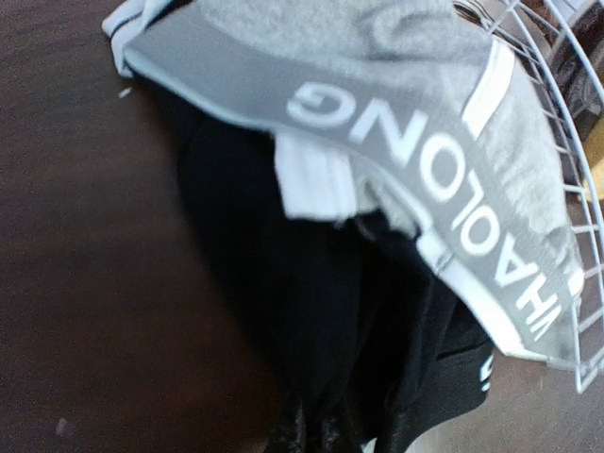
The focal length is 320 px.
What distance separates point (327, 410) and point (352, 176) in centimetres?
6.5

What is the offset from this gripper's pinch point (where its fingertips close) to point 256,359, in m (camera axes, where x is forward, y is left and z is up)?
(0.009, 0.020, 0.010)

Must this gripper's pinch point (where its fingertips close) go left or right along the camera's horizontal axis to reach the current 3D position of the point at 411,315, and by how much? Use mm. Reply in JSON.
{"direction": "right", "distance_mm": 30}

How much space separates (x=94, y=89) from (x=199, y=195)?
0.069m

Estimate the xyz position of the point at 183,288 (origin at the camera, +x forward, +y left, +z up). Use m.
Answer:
(0.100, 0.043, -0.018)

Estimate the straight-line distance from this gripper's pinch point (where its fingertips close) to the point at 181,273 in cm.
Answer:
6.0

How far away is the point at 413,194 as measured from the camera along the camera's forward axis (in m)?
0.079

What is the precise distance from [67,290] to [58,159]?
1.92 inches

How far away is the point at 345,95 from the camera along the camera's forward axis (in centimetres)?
8.1

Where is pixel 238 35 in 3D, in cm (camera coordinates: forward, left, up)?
(8.8, 2.4, 6.5)

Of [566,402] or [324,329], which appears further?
[566,402]

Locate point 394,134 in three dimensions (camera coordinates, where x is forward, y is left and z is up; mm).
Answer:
(77, -21, 26)

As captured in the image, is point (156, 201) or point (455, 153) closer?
point (455, 153)

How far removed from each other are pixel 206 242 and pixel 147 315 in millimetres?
32

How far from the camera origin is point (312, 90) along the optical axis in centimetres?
8.3

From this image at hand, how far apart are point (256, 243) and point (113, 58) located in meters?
0.104

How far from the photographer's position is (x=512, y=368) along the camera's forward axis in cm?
14.7

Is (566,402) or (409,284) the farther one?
(566,402)

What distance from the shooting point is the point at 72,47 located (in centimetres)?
9.8

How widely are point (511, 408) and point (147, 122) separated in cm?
23.4

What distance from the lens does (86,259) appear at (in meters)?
0.089

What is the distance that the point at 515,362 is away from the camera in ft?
0.485

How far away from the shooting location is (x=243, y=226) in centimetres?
9.7

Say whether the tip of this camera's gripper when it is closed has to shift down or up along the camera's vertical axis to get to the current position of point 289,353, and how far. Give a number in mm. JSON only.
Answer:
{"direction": "up", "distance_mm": 17}

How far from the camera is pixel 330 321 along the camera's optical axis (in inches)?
3.47

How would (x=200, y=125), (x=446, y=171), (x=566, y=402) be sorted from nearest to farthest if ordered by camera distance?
1. (x=446, y=171)
2. (x=200, y=125)
3. (x=566, y=402)

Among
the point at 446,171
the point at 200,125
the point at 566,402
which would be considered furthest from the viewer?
the point at 566,402
